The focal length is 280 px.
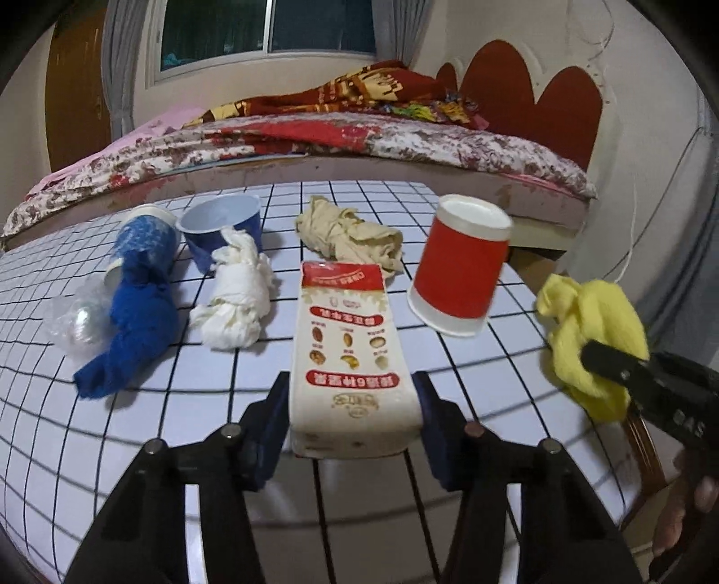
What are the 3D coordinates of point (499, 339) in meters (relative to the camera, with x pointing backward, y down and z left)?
(-0.183, 0.025, -0.110)

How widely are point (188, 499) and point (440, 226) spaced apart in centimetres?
21.1

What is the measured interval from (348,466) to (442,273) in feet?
0.418

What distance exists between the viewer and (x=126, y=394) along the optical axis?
5.16 inches

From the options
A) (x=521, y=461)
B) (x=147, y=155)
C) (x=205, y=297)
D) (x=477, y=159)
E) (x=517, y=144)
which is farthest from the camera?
(x=517, y=144)

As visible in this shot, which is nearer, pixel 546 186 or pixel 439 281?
pixel 439 281

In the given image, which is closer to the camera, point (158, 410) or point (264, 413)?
point (264, 413)

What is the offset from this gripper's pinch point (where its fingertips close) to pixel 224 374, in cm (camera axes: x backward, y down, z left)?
(-2.4, 0.8, 7.9)

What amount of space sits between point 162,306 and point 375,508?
173 mm

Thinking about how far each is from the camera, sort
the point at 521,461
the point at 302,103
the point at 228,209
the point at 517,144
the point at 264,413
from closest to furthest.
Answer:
the point at 521,461
the point at 264,413
the point at 228,209
the point at 517,144
the point at 302,103

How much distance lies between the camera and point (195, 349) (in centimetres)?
16.6

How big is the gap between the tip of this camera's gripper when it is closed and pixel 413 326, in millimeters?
78

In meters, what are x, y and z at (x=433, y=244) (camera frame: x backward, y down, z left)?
(-0.169, -0.040, -0.053)

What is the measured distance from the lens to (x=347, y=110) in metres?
1.061

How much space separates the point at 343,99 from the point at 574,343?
1426 millimetres

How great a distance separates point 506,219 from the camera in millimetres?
153

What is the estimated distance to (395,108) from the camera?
1040 mm

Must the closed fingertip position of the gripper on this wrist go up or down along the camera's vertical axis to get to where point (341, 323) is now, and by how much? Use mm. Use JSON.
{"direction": "up", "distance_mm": 26}

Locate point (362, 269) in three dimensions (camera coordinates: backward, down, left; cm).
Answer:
(-17.3, -2.3, -0.7)

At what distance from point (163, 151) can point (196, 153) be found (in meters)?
0.081

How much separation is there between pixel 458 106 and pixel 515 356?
140.5 cm

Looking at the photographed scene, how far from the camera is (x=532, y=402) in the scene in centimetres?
14.3

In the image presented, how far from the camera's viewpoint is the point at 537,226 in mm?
661

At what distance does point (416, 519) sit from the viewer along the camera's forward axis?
98mm

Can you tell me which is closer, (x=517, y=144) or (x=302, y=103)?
(x=517, y=144)

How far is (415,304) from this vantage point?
0.201 metres

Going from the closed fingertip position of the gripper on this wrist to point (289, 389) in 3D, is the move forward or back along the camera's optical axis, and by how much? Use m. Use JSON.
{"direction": "back", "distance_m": 0.029}
